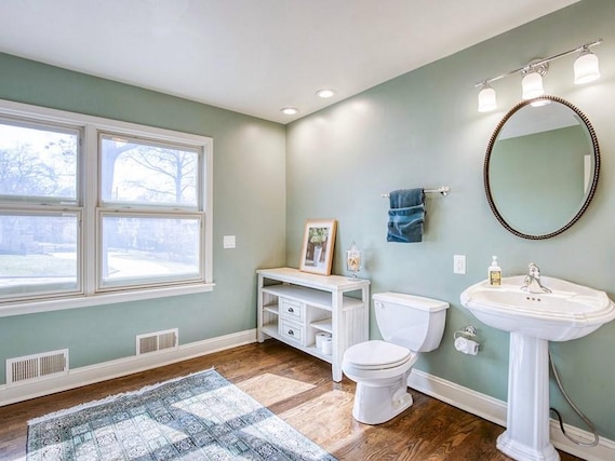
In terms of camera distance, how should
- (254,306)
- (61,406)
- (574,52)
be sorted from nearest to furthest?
(574,52) → (61,406) → (254,306)

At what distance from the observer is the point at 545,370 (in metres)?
1.70

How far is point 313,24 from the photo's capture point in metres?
1.96

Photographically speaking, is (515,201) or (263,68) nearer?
(515,201)

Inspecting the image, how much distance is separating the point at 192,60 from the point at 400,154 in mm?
1692

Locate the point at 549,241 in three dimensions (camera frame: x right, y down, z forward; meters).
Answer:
(1.37, 0.06, 1.87)

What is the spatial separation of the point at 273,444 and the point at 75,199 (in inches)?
90.7

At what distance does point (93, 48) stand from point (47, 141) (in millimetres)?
805

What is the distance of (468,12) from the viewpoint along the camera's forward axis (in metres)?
1.85

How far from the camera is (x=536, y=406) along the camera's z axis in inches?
66.8

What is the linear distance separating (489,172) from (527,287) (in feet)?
2.43

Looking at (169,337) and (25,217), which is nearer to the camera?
(25,217)

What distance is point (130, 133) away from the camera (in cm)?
286

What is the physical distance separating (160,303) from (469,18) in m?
3.12

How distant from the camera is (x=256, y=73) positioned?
261 cm

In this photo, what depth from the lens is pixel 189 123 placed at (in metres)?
3.17

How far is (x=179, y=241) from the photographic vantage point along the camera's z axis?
3.17m

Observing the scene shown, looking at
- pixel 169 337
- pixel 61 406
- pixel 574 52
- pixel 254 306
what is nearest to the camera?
pixel 574 52

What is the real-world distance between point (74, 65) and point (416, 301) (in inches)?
120

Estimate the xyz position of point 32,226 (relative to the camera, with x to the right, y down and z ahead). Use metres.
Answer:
(-2.00, -0.03, 2.47)

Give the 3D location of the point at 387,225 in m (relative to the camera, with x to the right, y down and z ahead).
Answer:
(0.65, -0.04, 2.69)

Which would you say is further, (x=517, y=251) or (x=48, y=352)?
(x=48, y=352)

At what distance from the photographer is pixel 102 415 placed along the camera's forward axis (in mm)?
2194
